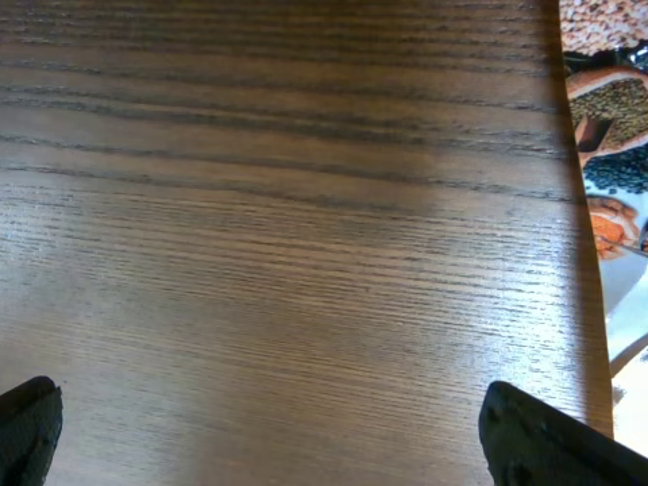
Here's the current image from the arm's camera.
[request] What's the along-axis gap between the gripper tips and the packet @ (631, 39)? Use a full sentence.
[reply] In the gripper's forward direction, the gap from the tips to the packet @ (631, 39) measures 1.9 cm.
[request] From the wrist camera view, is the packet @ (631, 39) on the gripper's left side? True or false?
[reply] False
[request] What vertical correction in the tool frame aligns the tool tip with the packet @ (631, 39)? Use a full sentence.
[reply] The up/down offset of the packet @ (631, 39) from the tool axis, in gripper coordinates, is 7.2 cm up.
